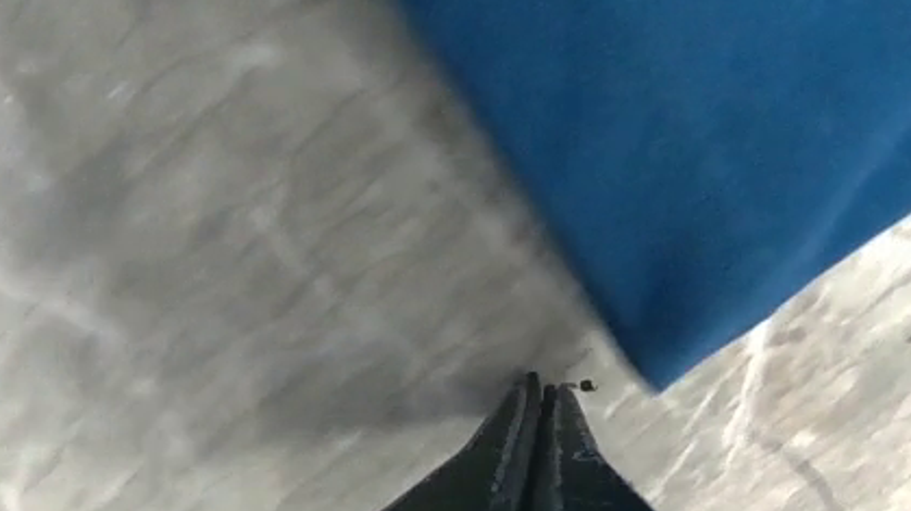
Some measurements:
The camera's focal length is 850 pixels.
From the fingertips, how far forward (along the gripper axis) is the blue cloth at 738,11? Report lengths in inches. About 0.8 inches
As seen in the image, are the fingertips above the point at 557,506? Yes
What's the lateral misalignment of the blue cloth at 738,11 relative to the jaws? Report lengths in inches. Right: 1.1 inches
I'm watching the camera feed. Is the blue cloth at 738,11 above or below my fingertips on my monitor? Above
